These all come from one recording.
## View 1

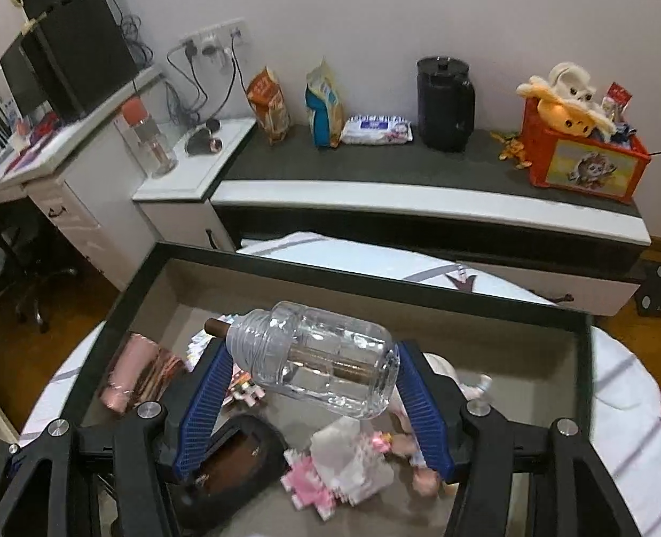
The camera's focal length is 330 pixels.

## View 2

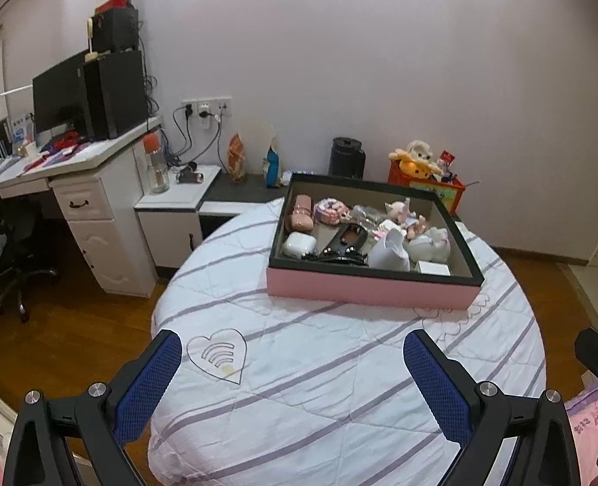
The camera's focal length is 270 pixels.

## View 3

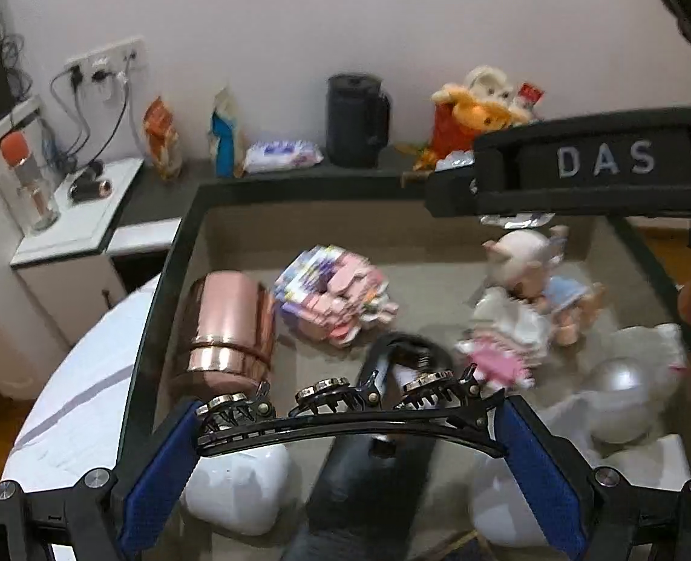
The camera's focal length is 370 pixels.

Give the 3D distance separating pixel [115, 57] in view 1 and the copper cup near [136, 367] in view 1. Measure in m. Roughly 1.050 meters
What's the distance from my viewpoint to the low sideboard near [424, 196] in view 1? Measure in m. Roughly 0.706 meters
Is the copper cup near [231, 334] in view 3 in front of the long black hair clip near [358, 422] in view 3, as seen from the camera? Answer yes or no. No
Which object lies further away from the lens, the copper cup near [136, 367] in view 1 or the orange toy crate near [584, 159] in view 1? The orange toy crate
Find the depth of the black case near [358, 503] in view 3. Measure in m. Roughly 0.125 meters
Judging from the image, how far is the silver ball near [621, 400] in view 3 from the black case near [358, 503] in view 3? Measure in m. Roughly 0.123 meters
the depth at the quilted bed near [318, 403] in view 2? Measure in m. Roughly 0.222 meters
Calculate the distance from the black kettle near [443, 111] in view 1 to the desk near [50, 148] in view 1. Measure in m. Roughly 1.049 meters
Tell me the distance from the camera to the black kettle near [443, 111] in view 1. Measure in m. Roughly 0.693 meters
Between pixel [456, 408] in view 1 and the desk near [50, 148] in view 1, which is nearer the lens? Pixel [456, 408] in view 1
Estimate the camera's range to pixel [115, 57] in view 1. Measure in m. Roughly 0.705 meters
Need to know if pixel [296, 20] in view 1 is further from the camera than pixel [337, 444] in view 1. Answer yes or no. Yes
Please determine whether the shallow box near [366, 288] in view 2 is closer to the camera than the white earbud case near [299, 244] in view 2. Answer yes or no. Yes
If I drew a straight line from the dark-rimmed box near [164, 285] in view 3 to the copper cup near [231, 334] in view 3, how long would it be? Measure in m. Roughly 0.038 meters
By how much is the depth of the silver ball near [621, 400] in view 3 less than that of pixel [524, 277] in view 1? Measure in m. 0.578 meters
